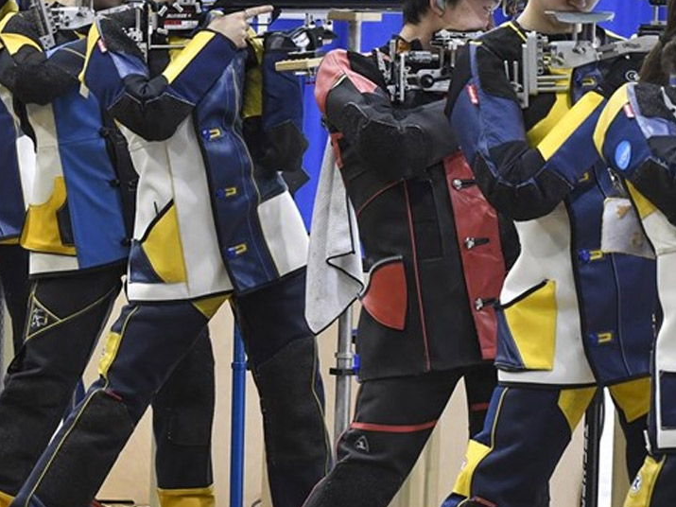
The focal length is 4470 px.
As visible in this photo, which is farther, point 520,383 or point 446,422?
point 446,422

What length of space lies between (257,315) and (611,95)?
2001 mm

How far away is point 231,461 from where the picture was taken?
38.0ft

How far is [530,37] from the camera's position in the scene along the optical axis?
27.7 ft

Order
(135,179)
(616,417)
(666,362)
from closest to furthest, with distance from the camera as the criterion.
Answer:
(666,362), (616,417), (135,179)

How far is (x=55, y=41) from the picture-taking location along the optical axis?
11.3 meters

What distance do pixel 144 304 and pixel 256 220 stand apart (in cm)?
32

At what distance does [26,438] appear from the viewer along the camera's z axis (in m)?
11.1

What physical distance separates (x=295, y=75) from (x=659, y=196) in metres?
2.68

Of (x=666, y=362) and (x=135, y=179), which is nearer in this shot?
(x=666, y=362)

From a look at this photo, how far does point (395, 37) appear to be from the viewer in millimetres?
9167

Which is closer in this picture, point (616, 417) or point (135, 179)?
point (616, 417)

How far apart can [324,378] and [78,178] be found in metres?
1.47

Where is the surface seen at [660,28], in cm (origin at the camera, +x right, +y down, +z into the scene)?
(63, -44, 882)

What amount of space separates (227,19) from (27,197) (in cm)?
275

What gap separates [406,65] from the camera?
9.01 metres

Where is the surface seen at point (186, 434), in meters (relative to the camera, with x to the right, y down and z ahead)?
(-0.39, 0.46, 11.45)

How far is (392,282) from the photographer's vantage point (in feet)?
29.0

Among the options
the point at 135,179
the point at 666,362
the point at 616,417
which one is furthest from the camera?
the point at 135,179

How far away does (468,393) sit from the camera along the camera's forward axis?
911 cm

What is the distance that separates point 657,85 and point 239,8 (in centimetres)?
242

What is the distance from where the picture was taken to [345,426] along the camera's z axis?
10.2 metres

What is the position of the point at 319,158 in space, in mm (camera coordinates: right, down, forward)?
(-91, -458, 21564)
